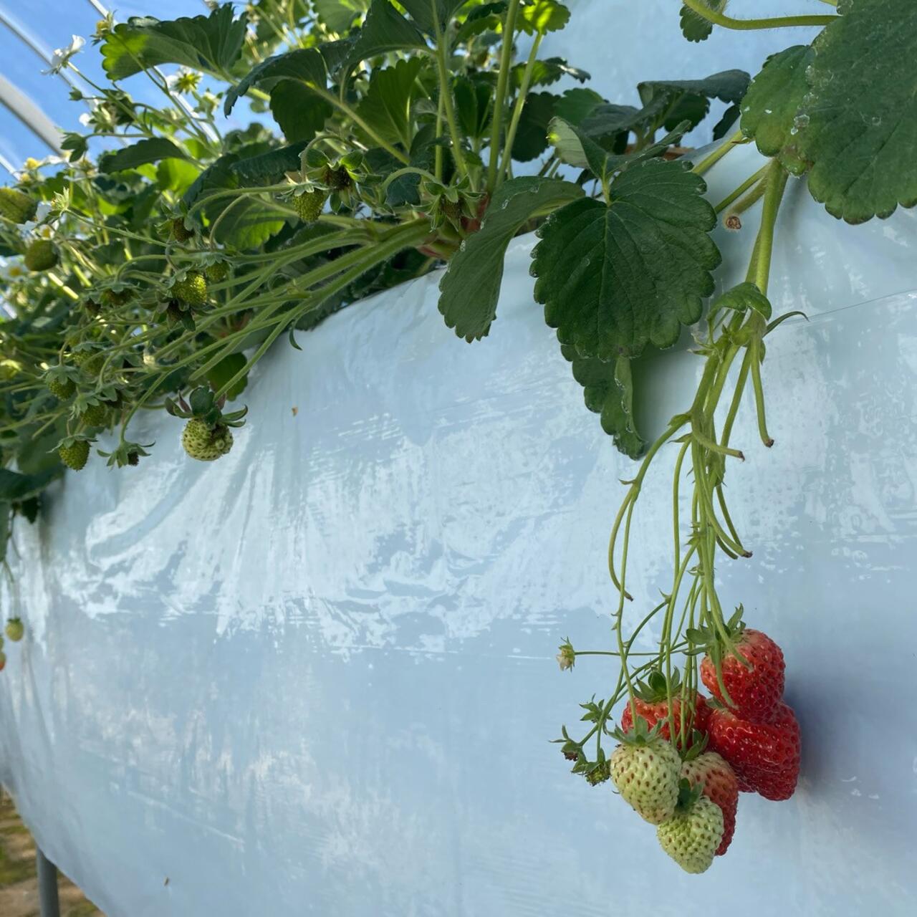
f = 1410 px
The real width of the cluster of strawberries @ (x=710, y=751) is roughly 3.1 in.
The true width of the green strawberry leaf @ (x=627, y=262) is 2.7 in.
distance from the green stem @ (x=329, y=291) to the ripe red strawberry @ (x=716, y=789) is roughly 15.6 in
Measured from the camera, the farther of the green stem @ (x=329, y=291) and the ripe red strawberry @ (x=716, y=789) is the green stem.
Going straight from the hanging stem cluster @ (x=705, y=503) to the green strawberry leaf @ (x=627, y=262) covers 4.3 in.
